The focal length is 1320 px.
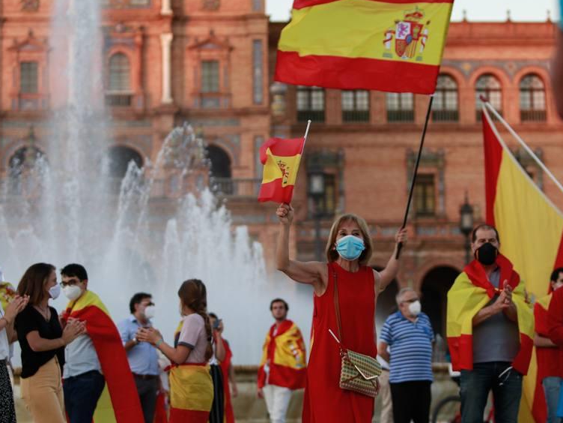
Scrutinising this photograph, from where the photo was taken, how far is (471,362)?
26.8 ft

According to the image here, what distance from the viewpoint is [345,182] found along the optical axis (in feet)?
168

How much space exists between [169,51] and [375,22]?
4101 cm

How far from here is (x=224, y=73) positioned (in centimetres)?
4796

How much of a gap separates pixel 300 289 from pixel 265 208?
17.5ft

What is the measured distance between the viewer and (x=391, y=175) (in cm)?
5137

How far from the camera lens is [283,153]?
7592 millimetres

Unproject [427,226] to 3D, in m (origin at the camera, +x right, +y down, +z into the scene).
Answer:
(5.37, 0.53, 48.21)

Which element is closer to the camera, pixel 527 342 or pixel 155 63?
pixel 527 342

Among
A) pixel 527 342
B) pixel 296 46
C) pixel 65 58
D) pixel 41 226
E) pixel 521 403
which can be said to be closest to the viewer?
pixel 296 46

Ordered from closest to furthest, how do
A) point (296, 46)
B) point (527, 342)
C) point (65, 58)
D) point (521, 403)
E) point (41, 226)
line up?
point (296, 46)
point (527, 342)
point (521, 403)
point (41, 226)
point (65, 58)

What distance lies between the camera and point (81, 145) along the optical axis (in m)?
45.8

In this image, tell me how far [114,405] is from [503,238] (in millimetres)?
4806

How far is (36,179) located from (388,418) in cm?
3034

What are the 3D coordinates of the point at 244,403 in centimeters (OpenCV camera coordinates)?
(-44, 229, 1572)

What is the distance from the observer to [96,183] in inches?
1692

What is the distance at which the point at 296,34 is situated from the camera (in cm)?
717

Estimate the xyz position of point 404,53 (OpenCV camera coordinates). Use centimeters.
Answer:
(70, -89, 747)

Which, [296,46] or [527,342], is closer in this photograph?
[296,46]

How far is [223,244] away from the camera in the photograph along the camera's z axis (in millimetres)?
36793

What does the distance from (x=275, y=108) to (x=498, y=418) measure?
39.9m

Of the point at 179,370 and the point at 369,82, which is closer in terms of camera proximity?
the point at 369,82

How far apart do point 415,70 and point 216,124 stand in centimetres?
4040
